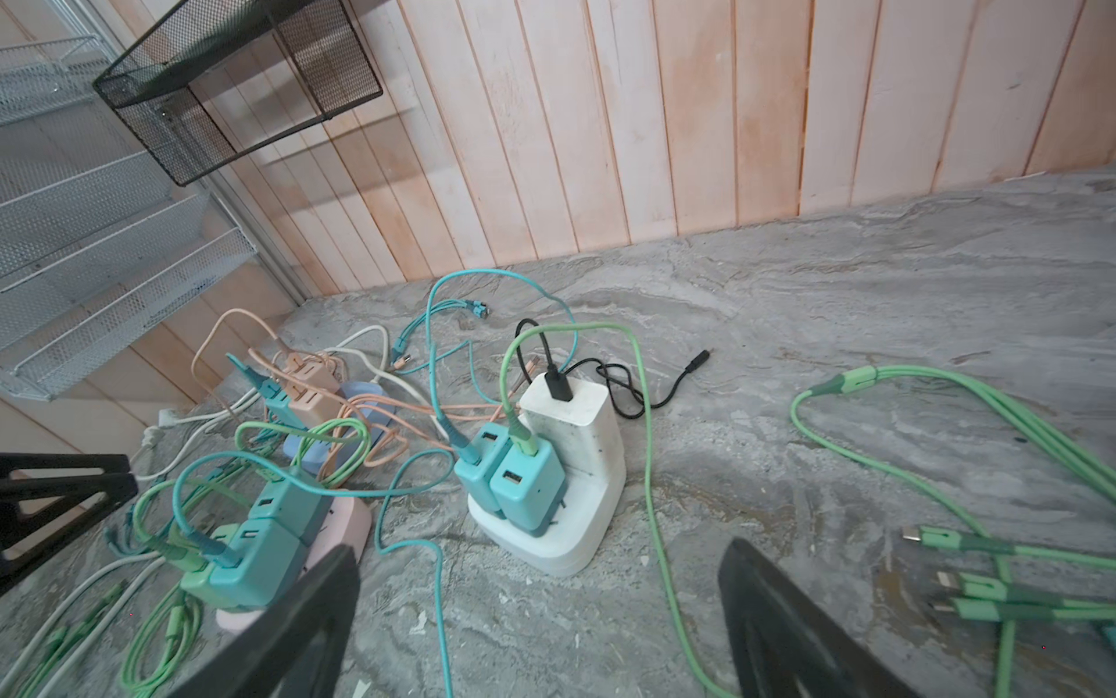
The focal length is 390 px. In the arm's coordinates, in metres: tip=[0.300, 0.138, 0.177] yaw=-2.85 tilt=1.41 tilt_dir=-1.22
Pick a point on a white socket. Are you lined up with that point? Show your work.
White socket: at (595, 490)
Going straight down, the gripper lands: below the picture
Gap right in the picture ≈ -0.002 m
Gap up in the picture ≈ 0.104 m
Picture right, in the arm's axes = (cos(yaw), sin(yaw)) = (cos(-2.85), sin(-2.85)) = (-0.958, -0.287)
Picture up, in the arm's axes = (-sin(yaw), cos(yaw)) = (0.287, -0.958)
Move = gap right * picture right + gap up * picture up = -0.002 * (-0.958, -0.287) + 0.104 * (0.287, -0.958) = (0.032, -0.099) m
Target = tip + move = (0.300, 0.138) + (0.032, -0.099) = (0.332, 0.039) m
Length of the move = sqrt(0.032^2 + (-0.099)^2) = 0.104 m
Lined up (within 0.02 m)? 0.104 >= 0.02, so no
